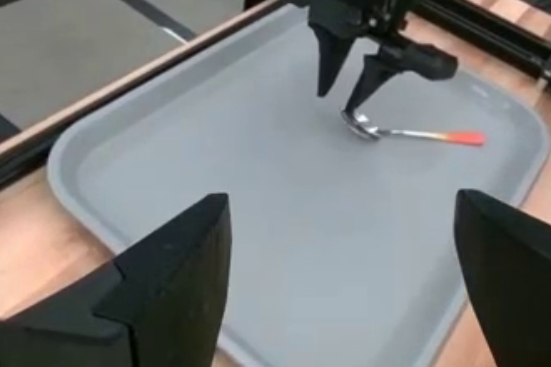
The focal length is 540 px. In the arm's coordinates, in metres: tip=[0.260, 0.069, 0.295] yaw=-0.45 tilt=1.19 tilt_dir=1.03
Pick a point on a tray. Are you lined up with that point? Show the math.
Tray: at (344, 291)
Going straight down, the gripper lands: below the picture
Error right in the picture ≈ 0.102 m
Error up in the picture ≈ 0.171 m
Picture right, in the arm's axes = (cos(yaw), sin(yaw)) = (cos(-0.45), sin(-0.45)) = (0.900, -0.435)
Picture up, in the arm's axes = (-sin(yaw), cos(yaw)) = (0.435, 0.900)
Move = error right × picture right + error up × picture up = 0.102 × (0.900, -0.435) + 0.171 × (0.435, 0.900) = (0.166, 0.110) m
Target = tip + move = (0.260, 0.069) + (0.166, 0.110) = (0.426, 0.179) m
Distance to move = √(0.166² + 0.110²) = 0.199 m
Lined up (within 0.02 m)? 0.199 ≥ 0.02, so no
